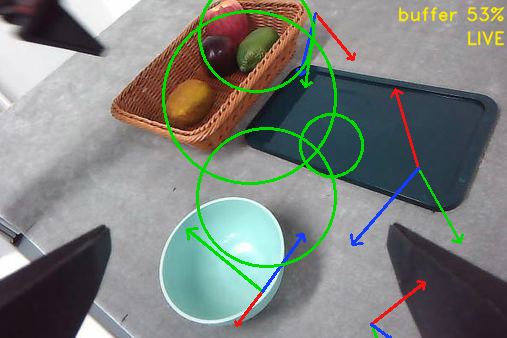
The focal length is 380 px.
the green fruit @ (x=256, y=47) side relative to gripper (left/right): right
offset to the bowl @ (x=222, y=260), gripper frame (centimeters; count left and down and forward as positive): [+3, +18, +21]
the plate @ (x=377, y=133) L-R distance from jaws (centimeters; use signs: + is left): -15
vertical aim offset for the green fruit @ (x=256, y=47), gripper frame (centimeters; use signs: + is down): -1
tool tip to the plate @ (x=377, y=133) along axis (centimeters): 31
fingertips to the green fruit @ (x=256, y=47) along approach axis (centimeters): 45
